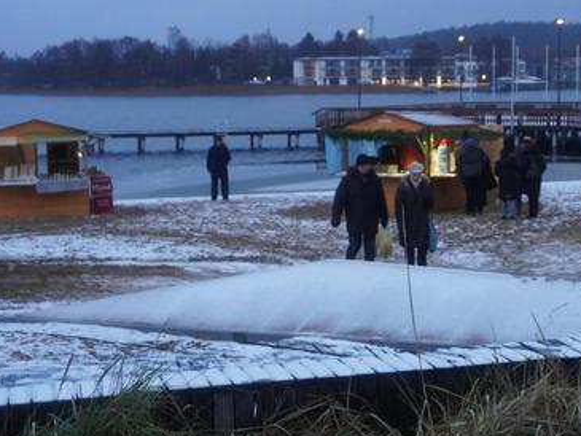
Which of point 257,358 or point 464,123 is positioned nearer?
point 257,358

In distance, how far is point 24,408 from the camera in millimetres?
4525

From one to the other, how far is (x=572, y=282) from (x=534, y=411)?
468cm

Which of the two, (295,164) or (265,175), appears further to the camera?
(295,164)

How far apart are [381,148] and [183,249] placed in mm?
8270

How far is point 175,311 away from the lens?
9.72 meters

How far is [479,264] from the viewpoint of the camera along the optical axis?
1532cm

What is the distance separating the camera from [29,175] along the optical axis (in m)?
23.9

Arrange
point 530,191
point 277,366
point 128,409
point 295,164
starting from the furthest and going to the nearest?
point 295,164
point 530,191
point 277,366
point 128,409

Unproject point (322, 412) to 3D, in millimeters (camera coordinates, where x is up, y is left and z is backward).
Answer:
(-815, -133, -4753)

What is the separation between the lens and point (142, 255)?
53.7ft

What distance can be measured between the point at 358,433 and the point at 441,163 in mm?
18478

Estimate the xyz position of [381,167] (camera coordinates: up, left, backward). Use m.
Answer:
(1.04, -1.88, -23.44)

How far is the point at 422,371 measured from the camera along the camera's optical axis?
16.0ft

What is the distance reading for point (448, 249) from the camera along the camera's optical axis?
17080 millimetres

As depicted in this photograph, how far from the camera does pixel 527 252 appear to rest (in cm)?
1659

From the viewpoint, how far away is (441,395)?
4.88 metres

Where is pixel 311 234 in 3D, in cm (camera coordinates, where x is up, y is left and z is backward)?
(-28, -35, -1929)

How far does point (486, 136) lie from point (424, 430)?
767 inches

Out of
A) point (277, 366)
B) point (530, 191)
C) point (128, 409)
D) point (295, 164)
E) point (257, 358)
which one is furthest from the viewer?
point (295, 164)

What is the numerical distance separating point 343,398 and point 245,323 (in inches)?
171

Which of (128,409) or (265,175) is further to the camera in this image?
(265,175)

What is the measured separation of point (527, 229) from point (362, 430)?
48.8ft
